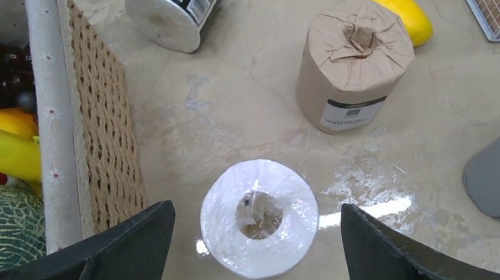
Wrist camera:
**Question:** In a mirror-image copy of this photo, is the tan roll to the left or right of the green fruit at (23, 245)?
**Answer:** Left.

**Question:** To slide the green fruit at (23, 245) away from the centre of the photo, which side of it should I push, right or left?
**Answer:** Right.

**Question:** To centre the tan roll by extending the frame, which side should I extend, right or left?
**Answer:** Right.

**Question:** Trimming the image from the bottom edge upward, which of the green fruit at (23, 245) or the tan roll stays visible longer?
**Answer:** The tan roll.

